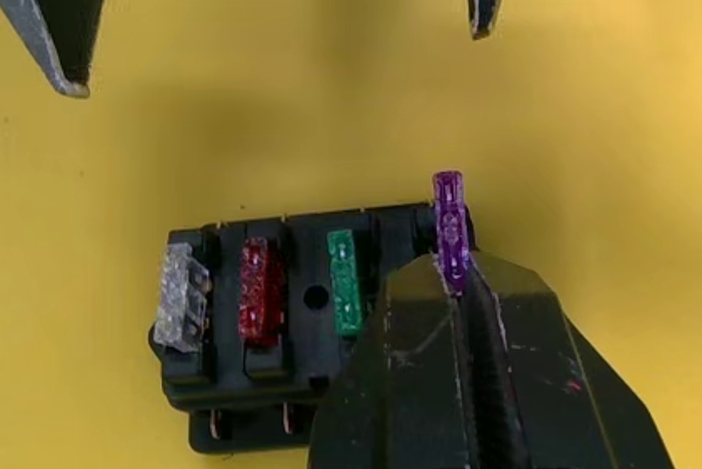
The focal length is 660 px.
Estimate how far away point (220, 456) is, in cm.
13.9
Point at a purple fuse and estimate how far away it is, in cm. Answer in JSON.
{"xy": [451, 212], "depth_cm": 10.6}
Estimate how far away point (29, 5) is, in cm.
10.6
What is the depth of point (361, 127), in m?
0.161
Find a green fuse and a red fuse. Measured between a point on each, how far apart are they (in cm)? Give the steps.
Green fuse: at (339, 241), depth ≈ 12.4 cm
Red fuse: at (260, 312), depth ≈ 11.9 cm
Offset in the image plane ≈ 1.9 cm
Depth offset = 12.4 − 11.9 = 0.5 cm
Total distance = √(offset in the image plane² + depth offset²) = √(1.9² + 0.5²) = 2.0 cm
